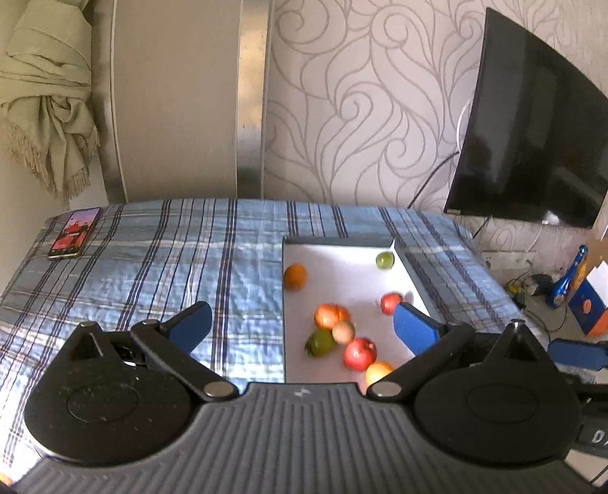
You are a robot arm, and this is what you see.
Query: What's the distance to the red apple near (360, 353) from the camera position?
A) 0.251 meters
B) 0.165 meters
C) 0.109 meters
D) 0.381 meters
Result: A)
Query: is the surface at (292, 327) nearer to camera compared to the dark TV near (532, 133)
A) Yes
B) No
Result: A)
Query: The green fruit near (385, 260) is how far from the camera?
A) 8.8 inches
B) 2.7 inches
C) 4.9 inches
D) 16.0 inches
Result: D)
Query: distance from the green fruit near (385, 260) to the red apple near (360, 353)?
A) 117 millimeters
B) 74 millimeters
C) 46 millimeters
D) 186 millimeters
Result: D)
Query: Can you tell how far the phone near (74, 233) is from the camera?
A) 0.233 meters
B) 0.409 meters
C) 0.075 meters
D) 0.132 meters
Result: B)
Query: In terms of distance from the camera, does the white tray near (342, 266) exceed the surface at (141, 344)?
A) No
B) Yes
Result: B)
